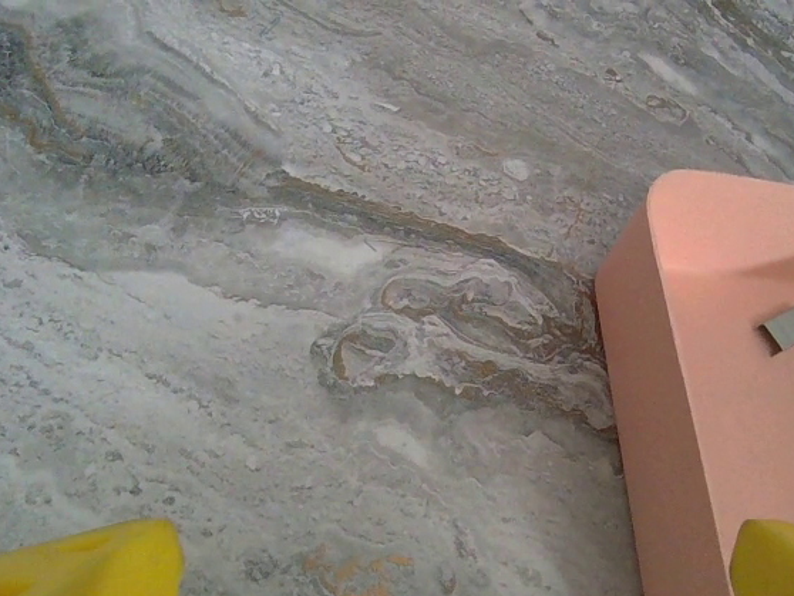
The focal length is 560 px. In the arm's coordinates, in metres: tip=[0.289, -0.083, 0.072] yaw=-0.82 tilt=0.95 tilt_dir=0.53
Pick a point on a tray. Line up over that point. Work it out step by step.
Tray: at (668, 427)
Going straight down, the gripper lands at: (390, 576)
Gap right in the picture ≈ 0.064 m
Gap up in the picture ≈ 0.035 m
Picture right, in the arm's axes = (cos(yaw), sin(yaw)) = (cos(-0.82), sin(-0.82)) = (0.682, -0.731)
Picture up, in the arm's axes = (-sin(yaw), cos(yaw)) = (0.731, 0.682)
Move = gap right × picture right + gap up × picture up = 0.064 × (0.682, -0.731) + 0.035 × (0.731, 0.682) = (0.069, -0.023) m
New position = tip + move = (0.289, -0.083) + (0.069, -0.023) = (0.358, -0.106) m
Distance to move = √(0.069² + (-0.023)²) = 0.073 m
Already lined up (within 0.02 m)? 0.073 ≥ 0.02, so no
